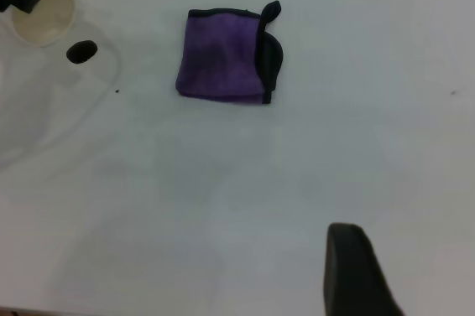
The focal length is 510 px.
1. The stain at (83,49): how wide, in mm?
35 millimeters.
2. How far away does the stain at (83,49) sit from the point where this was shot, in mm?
615 millimeters.
